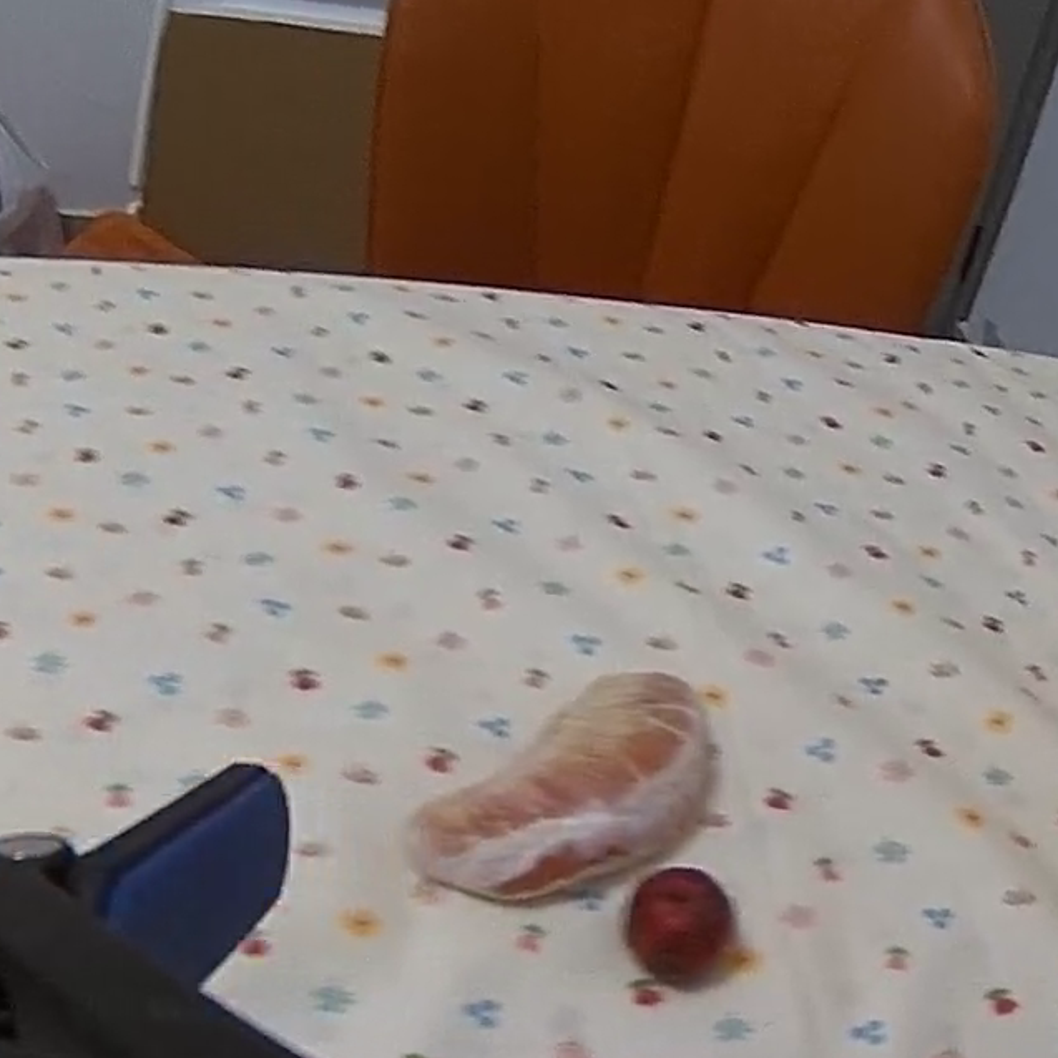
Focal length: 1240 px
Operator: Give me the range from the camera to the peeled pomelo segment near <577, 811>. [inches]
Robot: 11.0 in.
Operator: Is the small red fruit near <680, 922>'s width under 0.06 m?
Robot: Yes.
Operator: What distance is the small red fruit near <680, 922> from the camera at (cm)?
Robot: 26.1 cm.
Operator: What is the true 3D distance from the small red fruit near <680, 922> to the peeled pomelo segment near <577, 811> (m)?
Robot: 0.037 m.
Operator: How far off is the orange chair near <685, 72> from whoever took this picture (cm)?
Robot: 97.6 cm.
